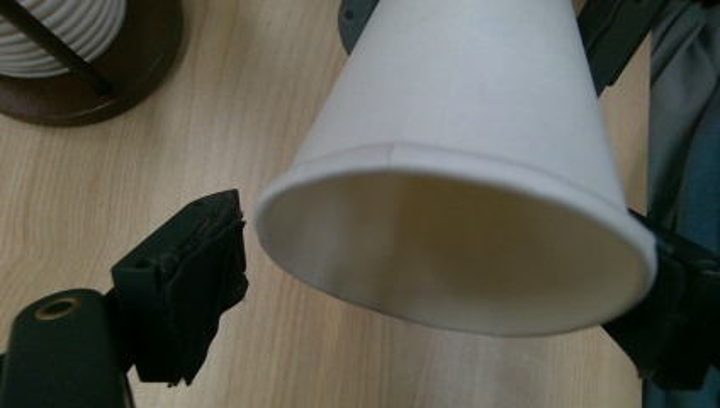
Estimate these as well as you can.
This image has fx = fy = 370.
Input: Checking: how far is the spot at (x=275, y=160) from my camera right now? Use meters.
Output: about 0.182 m
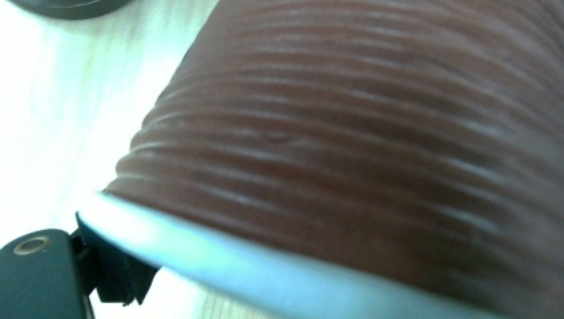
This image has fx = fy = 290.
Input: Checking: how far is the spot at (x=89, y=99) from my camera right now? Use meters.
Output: about 0.158 m
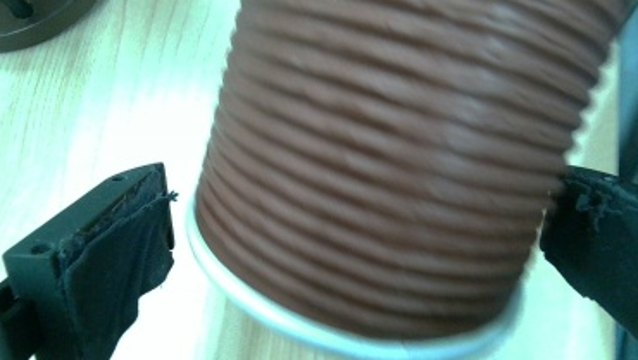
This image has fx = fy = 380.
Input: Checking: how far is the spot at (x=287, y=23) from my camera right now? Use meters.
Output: about 0.050 m
